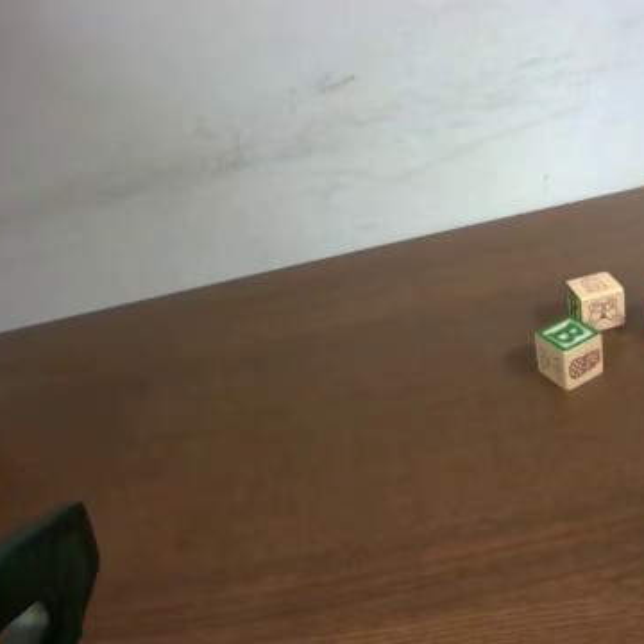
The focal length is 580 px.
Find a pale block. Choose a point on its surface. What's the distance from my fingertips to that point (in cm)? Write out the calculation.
Where the fingertips would meet: at (378, 529), depth ≈ 9.5 cm
Pale block: at (594, 294), depth ≈ 39.6 cm
Ahead = object depth - fingertip depth = 39.6 - 9.5 = 30.1 cm
Right of the fingertips ≈ 14.5 cm
Down from the fingertips ≈ -5.4 cm
Distance = √(ahead² + right² + down²) = √(30.1² + 14.5² + (-5.4)²) = 33.8 cm
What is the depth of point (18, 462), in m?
0.442
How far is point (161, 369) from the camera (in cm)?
51.4
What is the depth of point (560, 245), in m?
0.533
